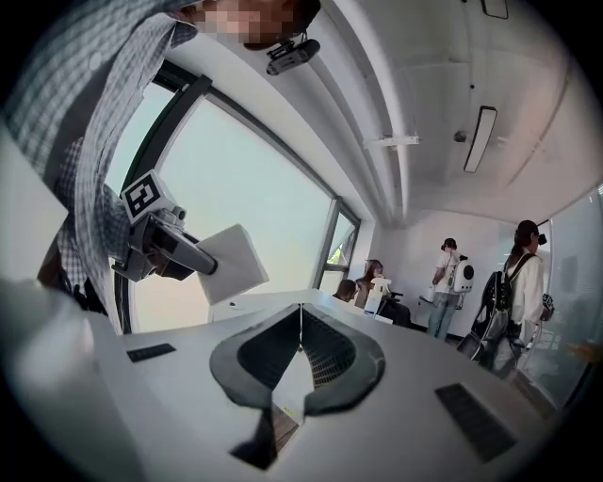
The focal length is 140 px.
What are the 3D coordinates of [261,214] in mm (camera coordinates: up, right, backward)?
(186, -335, -1085)

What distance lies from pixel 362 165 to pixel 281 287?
154.2 cm

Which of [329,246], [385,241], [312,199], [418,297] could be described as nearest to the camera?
[312,199]

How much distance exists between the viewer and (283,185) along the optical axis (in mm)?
1198

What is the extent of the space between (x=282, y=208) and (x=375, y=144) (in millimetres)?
956

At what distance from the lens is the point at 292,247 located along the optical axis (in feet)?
4.64

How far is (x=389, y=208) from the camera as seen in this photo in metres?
2.16

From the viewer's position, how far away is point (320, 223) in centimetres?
171.8

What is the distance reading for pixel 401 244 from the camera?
112.39 inches

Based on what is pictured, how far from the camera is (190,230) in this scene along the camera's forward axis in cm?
72.0

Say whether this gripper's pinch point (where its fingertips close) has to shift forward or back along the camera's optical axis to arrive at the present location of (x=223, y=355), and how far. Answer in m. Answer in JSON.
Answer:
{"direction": "back", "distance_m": 0.058}

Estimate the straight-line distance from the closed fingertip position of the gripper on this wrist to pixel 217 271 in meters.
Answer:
0.14

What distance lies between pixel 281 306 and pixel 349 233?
7.016ft

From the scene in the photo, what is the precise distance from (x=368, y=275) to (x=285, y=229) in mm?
1490

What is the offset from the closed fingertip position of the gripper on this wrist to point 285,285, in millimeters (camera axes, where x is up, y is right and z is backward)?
(-449, -179, -1321)

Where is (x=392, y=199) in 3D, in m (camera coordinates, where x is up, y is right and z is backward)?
(0.553, 1.269, -1.806)

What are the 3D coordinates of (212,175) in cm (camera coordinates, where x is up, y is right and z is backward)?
(38.8, -57.0, -75.4)

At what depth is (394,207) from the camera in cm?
206.7

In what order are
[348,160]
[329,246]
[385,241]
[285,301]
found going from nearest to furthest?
[285,301] → [348,160] → [329,246] → [385,241]

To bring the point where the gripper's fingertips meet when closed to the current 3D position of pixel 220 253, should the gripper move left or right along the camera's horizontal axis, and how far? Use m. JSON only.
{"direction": "left", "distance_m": 0.113}

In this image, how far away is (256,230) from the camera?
1.08 m

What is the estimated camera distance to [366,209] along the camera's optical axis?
75.24 inches

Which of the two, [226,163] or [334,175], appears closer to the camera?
[226,163]

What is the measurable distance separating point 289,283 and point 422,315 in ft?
9.55

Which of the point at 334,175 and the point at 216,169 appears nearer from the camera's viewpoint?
the point at 216,169

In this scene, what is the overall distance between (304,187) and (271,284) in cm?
101.3

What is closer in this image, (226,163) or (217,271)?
(217,271)
